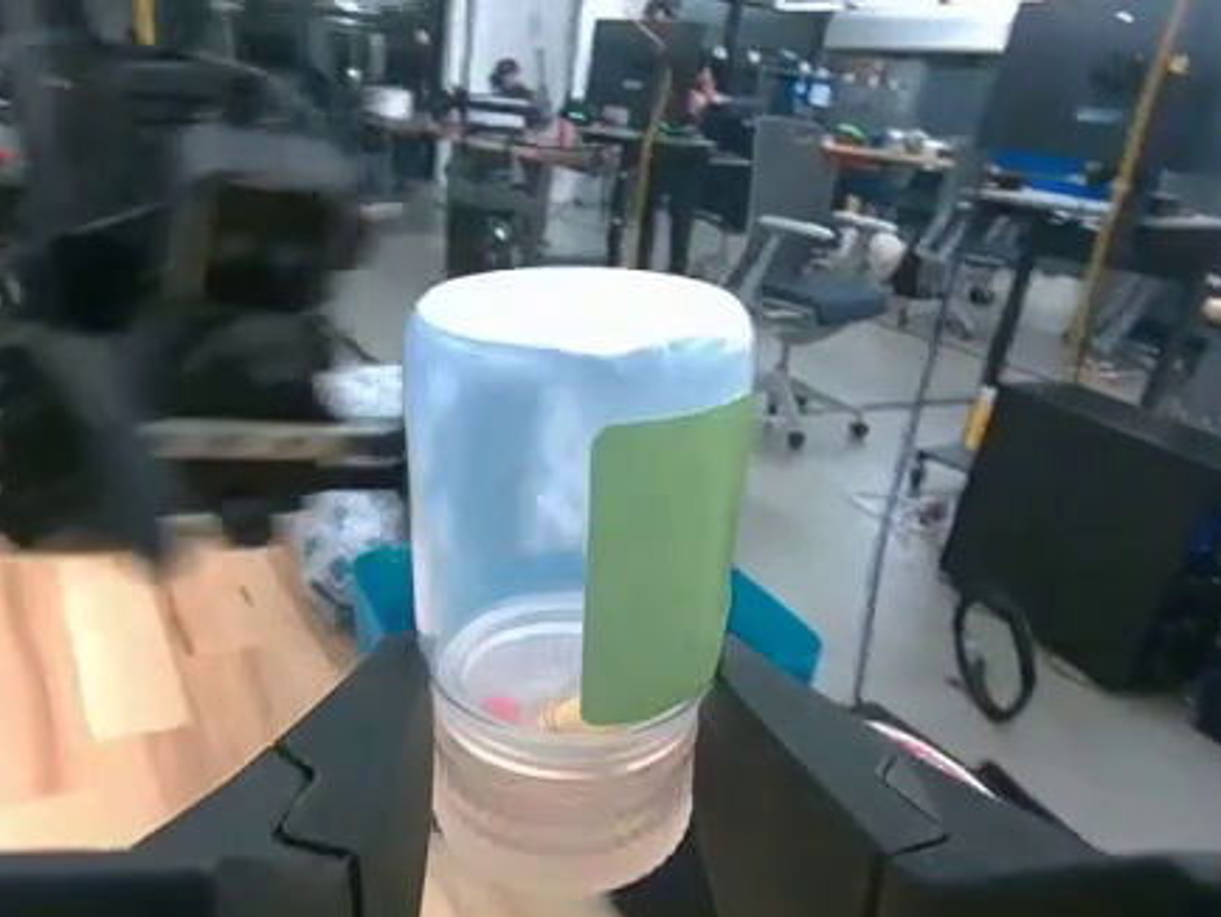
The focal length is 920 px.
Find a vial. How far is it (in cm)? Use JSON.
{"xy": [572, 563], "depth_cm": 8.5}
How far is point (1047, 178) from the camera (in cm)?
272.8
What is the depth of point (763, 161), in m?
3.275
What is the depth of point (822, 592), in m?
2.386
